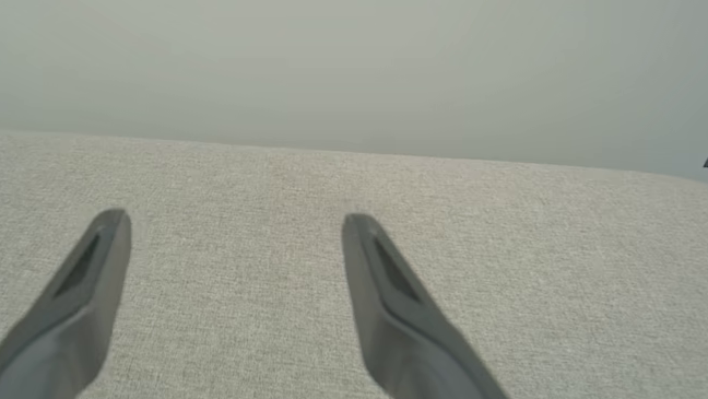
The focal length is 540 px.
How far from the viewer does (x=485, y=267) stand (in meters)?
0.36

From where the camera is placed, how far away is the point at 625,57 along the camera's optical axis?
2.064 feet

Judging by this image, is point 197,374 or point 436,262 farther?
point 436,262

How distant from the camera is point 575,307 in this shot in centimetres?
34.4

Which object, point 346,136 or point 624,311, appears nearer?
point 624,311

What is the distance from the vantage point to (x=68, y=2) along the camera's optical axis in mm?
579

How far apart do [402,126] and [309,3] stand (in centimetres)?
18.4

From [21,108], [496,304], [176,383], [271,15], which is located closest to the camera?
[176,383]

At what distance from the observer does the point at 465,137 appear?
2.240ft

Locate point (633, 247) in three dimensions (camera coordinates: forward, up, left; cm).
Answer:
(40.5, -3.1, -17.7)

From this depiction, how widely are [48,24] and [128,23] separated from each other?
109 millimetres

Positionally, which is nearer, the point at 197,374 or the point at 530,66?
the point at 197,374

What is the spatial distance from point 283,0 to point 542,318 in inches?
16.46

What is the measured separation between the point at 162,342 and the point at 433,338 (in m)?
0.22

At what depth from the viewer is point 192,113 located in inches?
26.14

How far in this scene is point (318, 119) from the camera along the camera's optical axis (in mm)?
668

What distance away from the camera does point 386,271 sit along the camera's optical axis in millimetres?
96

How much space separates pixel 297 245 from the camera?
349mm

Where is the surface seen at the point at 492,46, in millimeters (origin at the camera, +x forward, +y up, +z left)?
(619, 163, -143)

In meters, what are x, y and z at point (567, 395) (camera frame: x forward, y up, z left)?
(0.291, -0.093, -0.099)

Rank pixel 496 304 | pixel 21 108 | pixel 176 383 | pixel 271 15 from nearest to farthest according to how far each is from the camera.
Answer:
pixel 176 383, pixel 496 304, pixel 271 15, pixel 21 108

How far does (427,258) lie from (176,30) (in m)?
0.42

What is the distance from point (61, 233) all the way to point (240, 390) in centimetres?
16.5
